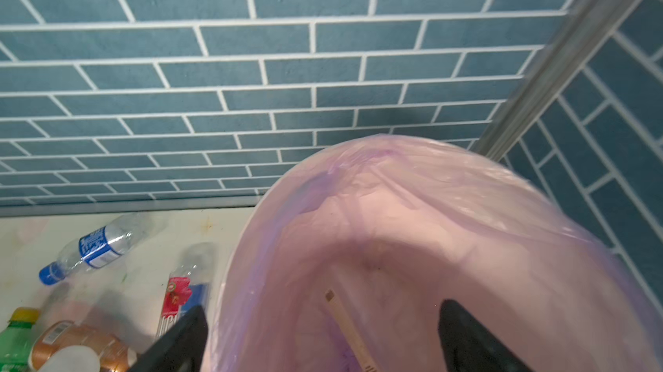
To grasp the Pocari bottle at pixel <100, 247>, the gripper must open about 5.5 cm.
The scene depth at the white cap is 30.9 cm.
The range from the camera to the Pocari bottle at pixel <100, 247> is 43.5 cm.
